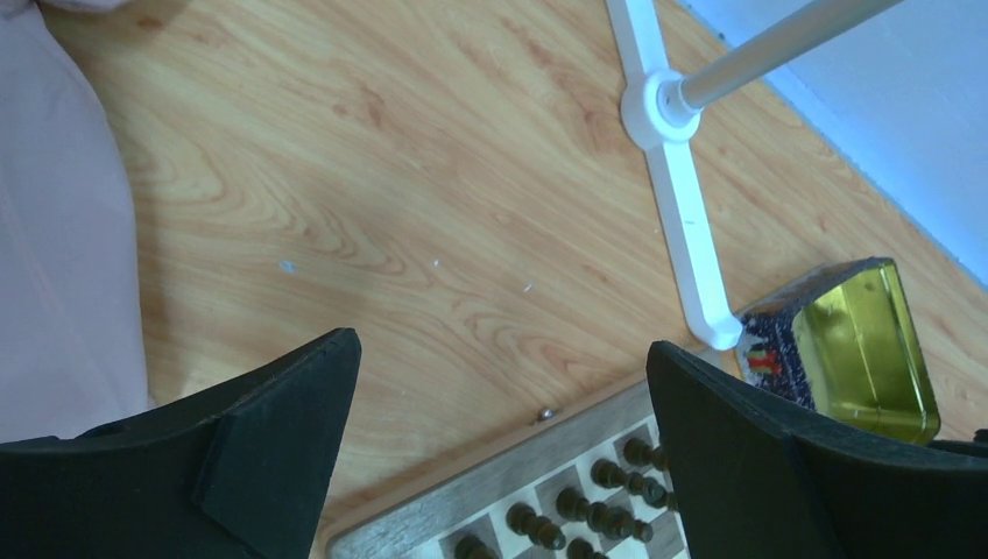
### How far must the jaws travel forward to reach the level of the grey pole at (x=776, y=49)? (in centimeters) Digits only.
21.5

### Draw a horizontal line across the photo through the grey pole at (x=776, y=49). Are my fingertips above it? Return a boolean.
False

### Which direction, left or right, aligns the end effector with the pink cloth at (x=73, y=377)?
left

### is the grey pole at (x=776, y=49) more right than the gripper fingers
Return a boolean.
True

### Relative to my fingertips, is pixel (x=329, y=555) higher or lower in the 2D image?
Lower

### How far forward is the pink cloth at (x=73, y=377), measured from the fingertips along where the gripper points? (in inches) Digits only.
0.2

